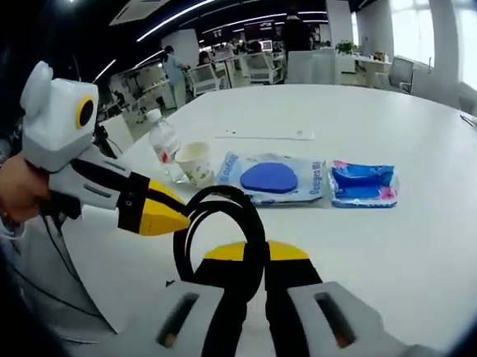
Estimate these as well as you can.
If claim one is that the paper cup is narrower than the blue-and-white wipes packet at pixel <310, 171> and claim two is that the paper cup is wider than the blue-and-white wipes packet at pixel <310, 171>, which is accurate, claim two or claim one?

Claim one

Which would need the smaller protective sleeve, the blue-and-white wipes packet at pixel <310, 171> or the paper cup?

The paper cup

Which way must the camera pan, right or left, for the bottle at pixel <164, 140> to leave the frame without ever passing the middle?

Right

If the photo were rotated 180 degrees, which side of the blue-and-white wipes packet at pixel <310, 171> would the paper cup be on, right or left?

Right

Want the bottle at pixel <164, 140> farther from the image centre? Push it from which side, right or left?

Right

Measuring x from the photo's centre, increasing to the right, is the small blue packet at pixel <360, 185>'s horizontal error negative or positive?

Positive

